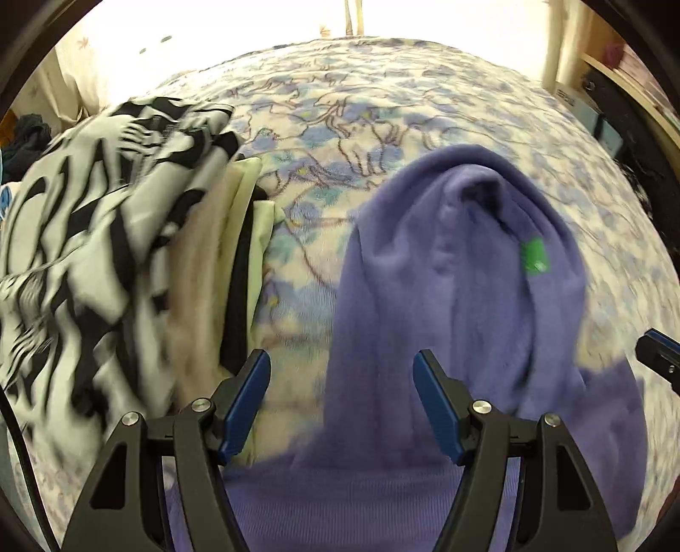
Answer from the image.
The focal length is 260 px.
I'd like the distance from the camera to the bed @ (x=425, y=98). [cm] Return JSON.
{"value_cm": 32.9}

Which is the closer of the two, the spot at (x=183, y=187) or the spot at (x=433, y=334)? Return JSON.
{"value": "spot at (x=183, y=187)"}

Can you tell how far the purple hoodie @ (x=459, y=272) is from the camera (cm)? Return JSON.
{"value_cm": 17.4}

Along the viewing direction, how far away is the spot at (x=344, y=254) (cm)? Return JSON.
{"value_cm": 22.1}

Depth estimate for the spot at (x=139, y=183), please. [cm] Return JSON.
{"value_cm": 9.5}

How far is the spot at (x=315, y=258) from me, looking through this camera (cm)? Return JSON.
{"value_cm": 22.1}

